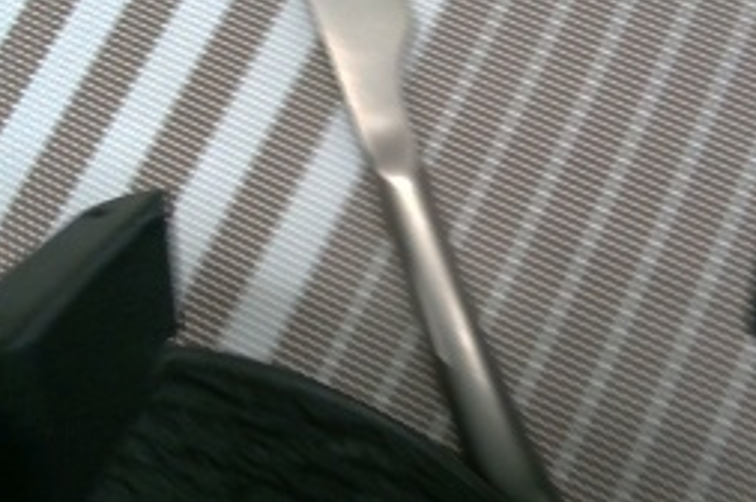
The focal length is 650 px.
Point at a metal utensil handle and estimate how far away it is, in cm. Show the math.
Location: (494, 431)
Edges: (439, 371), (488, 350)
Size in the image = sqrt((488 - 439)^2 + (371 - 350)^2) = 53 px
Real size: about 1.1 cm
Depth = focal length * real size / size in the image = 650 * 1.1 / 53 = 13.5 cm
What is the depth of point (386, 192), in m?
0.138
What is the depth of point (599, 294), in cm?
13.4
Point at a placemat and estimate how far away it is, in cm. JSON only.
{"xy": [46, 49], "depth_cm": 15.0}
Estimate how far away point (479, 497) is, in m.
0.107
